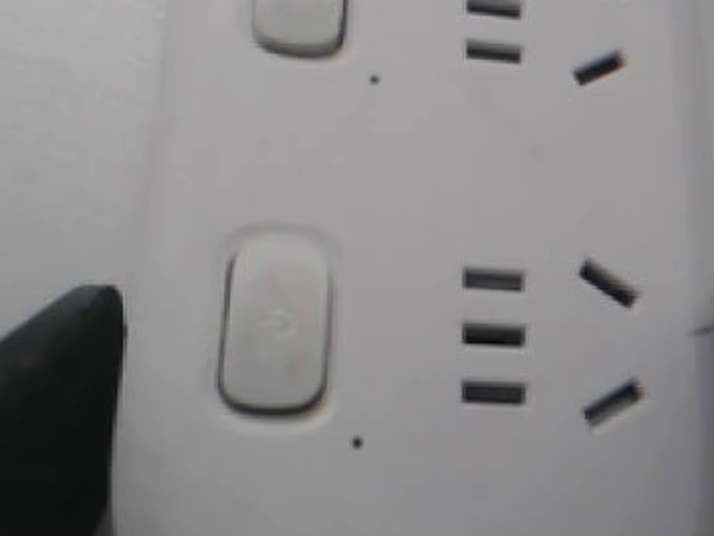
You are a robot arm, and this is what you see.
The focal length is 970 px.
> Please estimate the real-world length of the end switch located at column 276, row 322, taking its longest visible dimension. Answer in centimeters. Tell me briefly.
At its longest, the end switch located at column 276, row 322 measures roughly 2 centimeters.
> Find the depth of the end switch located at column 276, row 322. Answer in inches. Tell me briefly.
Measured from the camera, the end switch located at column 276, row 322 is 4 inches away.
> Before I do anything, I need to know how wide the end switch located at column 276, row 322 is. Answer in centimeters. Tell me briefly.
For the end switch located at column 276, row 322, the width is 1 centimeter.
